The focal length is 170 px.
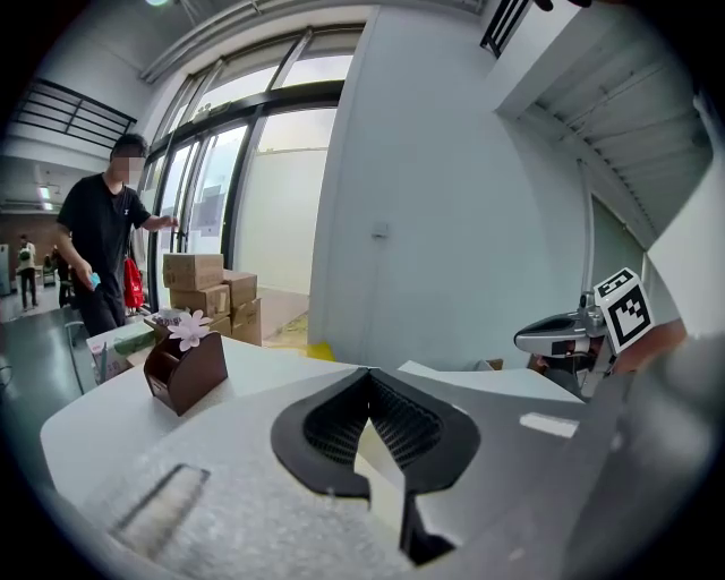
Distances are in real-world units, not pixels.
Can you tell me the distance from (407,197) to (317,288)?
727 mm

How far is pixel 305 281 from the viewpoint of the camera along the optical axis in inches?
51.23

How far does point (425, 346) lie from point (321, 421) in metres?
1.058

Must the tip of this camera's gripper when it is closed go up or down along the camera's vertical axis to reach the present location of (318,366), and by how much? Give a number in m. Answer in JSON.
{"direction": "down", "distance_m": 0.166}

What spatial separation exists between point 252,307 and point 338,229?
783 mm

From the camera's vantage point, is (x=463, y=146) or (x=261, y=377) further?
(x=463, y=146)

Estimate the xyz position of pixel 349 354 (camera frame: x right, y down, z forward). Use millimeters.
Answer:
(-87, 422, 1022)

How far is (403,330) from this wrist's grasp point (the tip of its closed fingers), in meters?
0.931

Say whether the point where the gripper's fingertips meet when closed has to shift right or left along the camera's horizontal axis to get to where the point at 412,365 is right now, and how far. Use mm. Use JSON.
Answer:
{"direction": "right", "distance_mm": 113}

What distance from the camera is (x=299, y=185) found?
1206mm

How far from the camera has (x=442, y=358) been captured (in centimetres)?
99.7

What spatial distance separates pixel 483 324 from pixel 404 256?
0.678 metres

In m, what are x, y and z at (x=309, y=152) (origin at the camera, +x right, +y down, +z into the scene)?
(-0.443, -1.111, 1.168)

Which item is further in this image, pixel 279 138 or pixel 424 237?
pixel 279 138

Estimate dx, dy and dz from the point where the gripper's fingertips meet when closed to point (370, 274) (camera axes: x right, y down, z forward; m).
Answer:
(0.035, -0.120, 0.846)

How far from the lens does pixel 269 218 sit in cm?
126.0

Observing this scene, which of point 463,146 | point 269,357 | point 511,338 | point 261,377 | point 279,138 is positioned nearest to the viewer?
point 261,377

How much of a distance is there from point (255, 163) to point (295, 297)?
1.293 m

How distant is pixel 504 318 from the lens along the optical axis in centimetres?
94.4

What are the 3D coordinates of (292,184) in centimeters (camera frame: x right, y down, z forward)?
(-57.2, -83.1, 121.0)

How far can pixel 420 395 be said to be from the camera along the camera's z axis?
0.228 feet

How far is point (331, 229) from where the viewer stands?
92.8 centimetres

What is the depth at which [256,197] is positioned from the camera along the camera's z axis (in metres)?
1.247

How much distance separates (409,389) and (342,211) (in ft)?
3.221

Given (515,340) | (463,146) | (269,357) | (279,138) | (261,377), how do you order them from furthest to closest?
(279,138) → (463,146) → (269,357) → (261,377) → (515,340)

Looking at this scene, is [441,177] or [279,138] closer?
[441,177]

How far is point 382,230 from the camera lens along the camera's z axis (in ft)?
3.020
